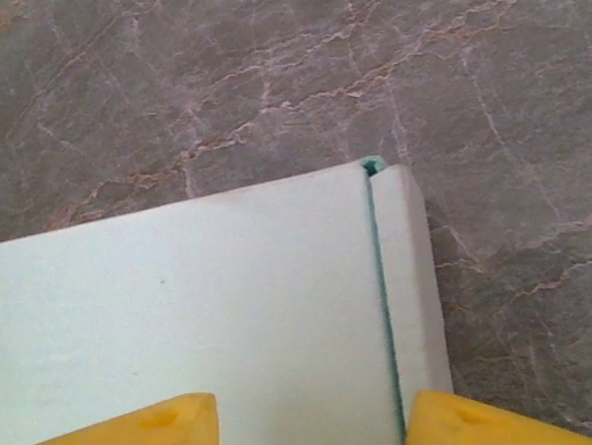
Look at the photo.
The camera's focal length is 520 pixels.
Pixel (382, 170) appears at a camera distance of 0.09m.
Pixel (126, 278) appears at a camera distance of 0.12m.
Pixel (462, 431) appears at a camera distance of 0.07m.
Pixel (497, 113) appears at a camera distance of 0.13m.
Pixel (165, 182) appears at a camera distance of 0.17m.
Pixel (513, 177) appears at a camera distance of 0.13m.
